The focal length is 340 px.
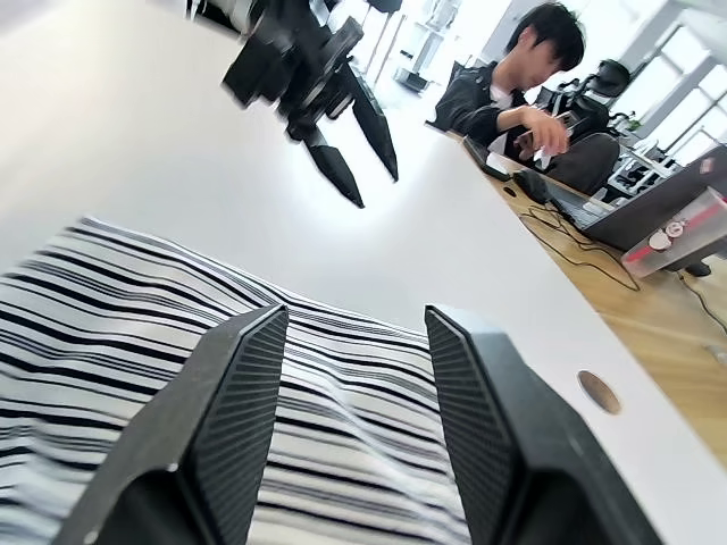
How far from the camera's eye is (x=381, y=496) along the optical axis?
0.604 feet

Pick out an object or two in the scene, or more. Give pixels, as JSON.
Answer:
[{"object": "wooden desk", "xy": [636, 305]}]

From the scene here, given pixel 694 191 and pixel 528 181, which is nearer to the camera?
pixel 694 191

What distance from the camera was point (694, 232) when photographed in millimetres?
594

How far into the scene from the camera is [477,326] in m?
0.077

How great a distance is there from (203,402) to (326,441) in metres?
0.148

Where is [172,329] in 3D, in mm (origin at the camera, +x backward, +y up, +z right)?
(-201, -22, -111)

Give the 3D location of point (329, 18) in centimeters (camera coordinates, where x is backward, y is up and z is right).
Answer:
(-24.0, 19.0, -2.3)

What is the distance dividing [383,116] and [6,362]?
0.268 meters

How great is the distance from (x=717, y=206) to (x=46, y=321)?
85.8cm

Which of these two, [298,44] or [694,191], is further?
[694,191]

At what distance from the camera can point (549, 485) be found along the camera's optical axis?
50mm

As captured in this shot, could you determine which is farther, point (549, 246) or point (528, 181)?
point (528, 181)

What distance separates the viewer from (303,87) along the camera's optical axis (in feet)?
0.810

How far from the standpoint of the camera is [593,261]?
629 millimetres

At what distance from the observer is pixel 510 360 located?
6.8cm

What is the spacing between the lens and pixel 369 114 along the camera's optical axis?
0.260m

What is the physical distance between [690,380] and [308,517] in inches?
21.01
